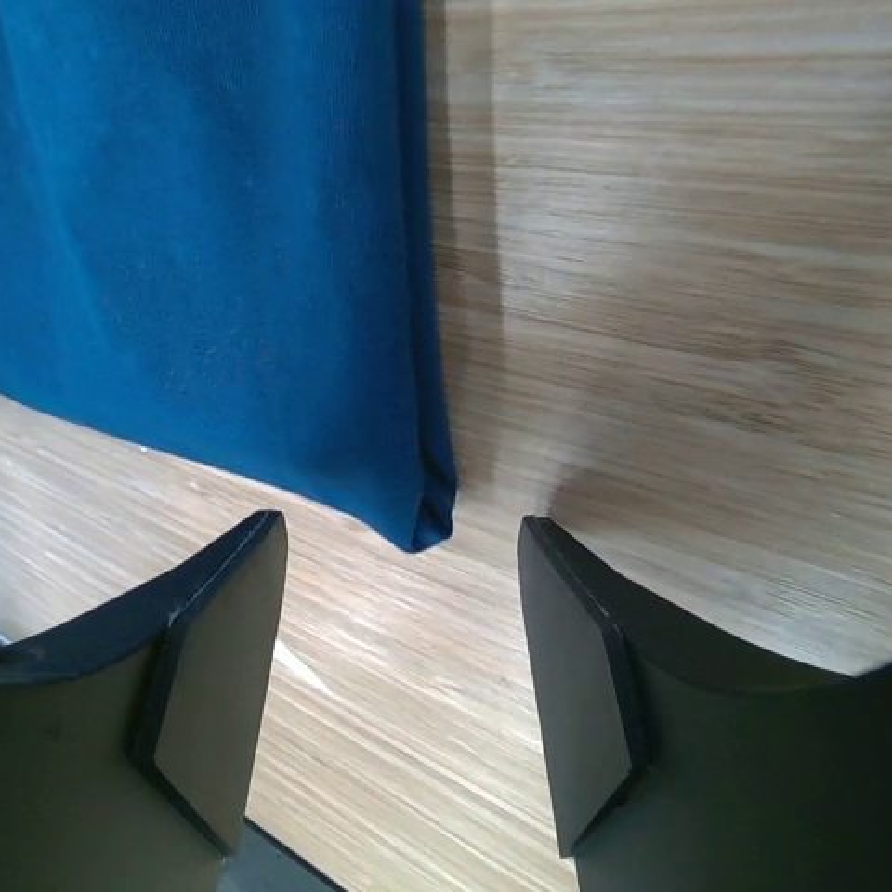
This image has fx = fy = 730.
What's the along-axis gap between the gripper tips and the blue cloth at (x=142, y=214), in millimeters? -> 47
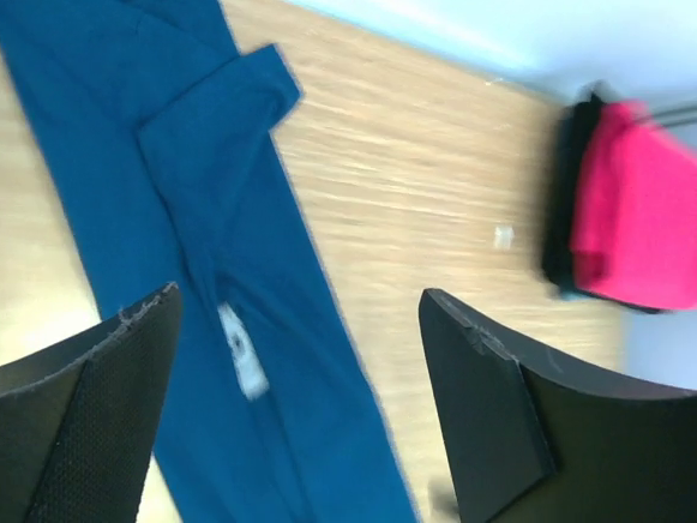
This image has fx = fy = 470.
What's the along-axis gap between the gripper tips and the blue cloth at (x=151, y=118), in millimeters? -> 211
